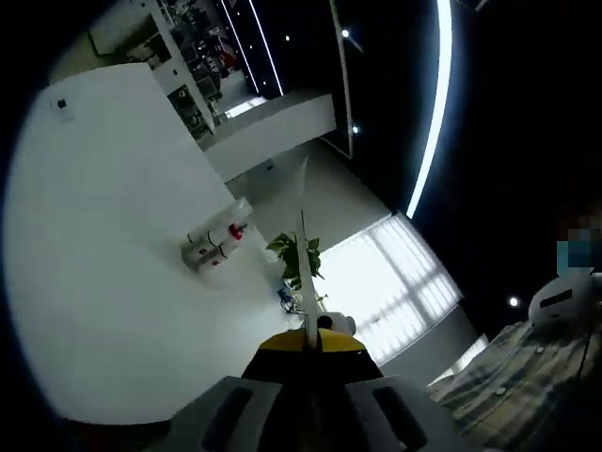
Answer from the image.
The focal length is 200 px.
The scene depth at pixel [279, 158] is 3.69 metres.
Relative to the camera, pixel [312, 226] sits at a depth of 2.99 metres.
Of pixel [229, 196] and pixel [282, 215], nearest the camera position is pixel [229, 196].
Taking depth into account, pixel [410, 370] and pixel [312, 226] are 2.51 metres apart.
